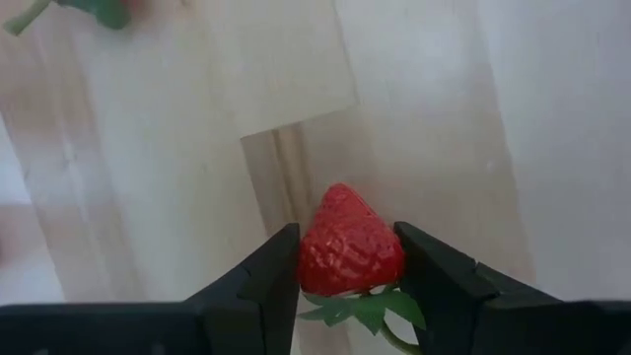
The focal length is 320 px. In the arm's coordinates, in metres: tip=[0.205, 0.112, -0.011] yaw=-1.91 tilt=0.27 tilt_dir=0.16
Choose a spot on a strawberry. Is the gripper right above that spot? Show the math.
Strawberry: pixel (351, 250)
Going straight down, the gripper lands at: (347, 233)
Gap right in the image: about 0.002 m
Gap up in the image: about 0.002 m
Image right, in the arm's axes = (cos(yaw), sin(yaw)) = (cos(-1.91), sin(-1.91)) = (-0.333, -0.943)
Image up, in the arm's axes = (-sin(yaw), cos(yaw)) = (0.943, -0.333)
Move = gap right * image right + gap up * image up = 0.002 * (-0.333, -0.943) + 0.002 * (0.943, -0.333) = (0.001, -0.003) m
Target = tip + move = (0.205, 0.112) + (0.001, -0.003) = (0.206, 0.109) m
Distance to move = sqrt(0.001^2 + (-0.003)^2) = 0.003 m
Lined up (within 0.02 m)? 0.003 < 0.02, so yes
